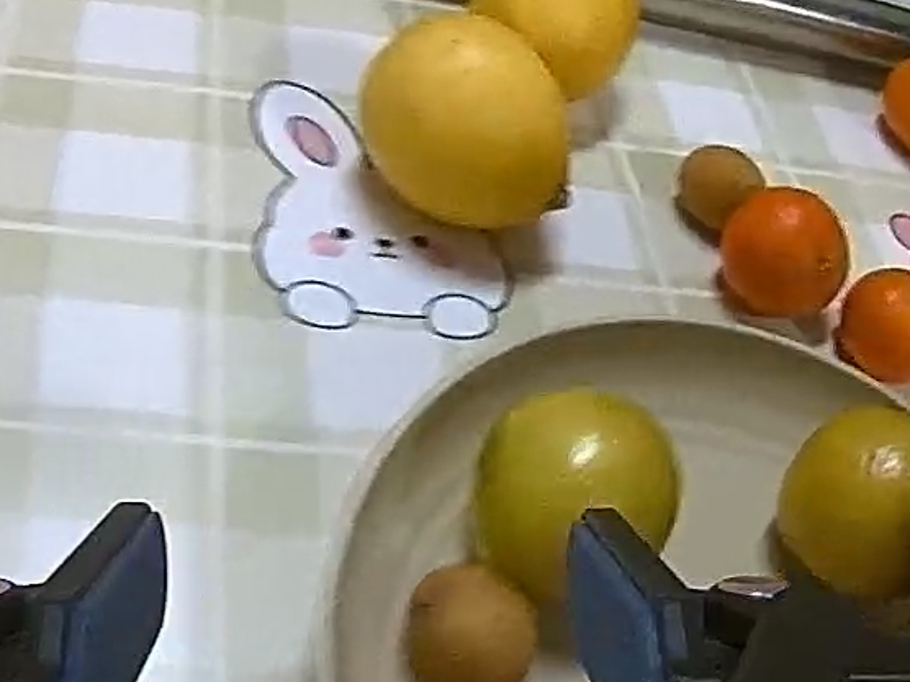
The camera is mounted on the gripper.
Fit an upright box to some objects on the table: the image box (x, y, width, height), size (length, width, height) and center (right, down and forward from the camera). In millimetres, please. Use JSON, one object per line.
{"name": "yellow round fruit", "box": [475, 389, 206, 216], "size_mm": [41, 36, 48], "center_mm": [22, 41, 264]}

